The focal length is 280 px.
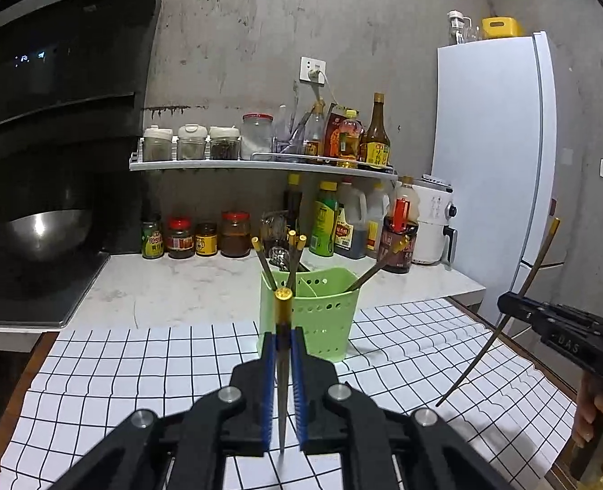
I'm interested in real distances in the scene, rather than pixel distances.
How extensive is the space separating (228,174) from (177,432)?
0.820 meters

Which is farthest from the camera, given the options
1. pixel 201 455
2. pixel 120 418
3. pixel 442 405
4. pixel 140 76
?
pixel 140 76

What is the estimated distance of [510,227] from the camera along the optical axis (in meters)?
0.724

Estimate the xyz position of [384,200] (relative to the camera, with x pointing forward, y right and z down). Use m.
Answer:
(0.912, 0.284, -0.156)

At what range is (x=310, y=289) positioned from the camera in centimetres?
44.9

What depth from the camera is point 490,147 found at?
2.525 ft

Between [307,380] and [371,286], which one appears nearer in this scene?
[307,380]

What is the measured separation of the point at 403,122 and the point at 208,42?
751 millimetres

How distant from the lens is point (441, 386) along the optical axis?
367mm

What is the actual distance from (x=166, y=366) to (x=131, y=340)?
99 millimetres

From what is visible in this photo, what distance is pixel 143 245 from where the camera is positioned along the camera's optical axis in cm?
73.1

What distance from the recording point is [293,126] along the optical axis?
0.753 meters

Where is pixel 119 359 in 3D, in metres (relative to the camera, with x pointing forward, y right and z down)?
(0.340, -0.284, 0.174)

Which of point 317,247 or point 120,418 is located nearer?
point 120,418

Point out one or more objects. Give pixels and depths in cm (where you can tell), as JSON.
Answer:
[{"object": "fridge", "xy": [493, 149], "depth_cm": 75.7}, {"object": "wall shelf", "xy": [263, 164], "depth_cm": 70.7}, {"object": "wok", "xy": [39, 235]}, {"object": "green perforated holder", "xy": [310, 314], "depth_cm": 37.2}]

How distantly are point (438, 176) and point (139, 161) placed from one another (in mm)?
1055

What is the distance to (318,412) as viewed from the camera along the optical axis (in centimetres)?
7.2

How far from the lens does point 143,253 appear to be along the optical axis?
2.420ft
